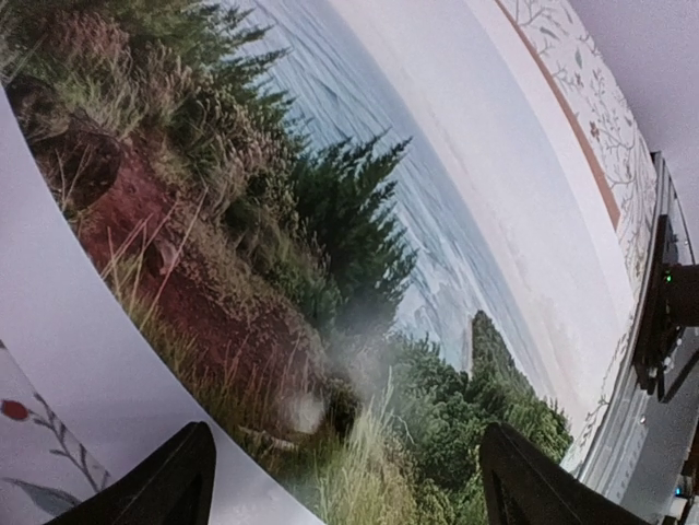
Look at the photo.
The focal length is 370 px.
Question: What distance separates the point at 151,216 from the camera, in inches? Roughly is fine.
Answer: 4 in

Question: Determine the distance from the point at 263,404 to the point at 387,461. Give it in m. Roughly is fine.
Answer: 0.05 m

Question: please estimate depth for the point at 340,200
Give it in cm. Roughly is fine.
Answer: 12 cm

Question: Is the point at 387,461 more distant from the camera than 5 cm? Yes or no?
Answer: Yes

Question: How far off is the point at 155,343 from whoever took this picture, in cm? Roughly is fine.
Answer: 9 cm

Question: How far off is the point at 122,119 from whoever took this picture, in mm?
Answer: 94 mm

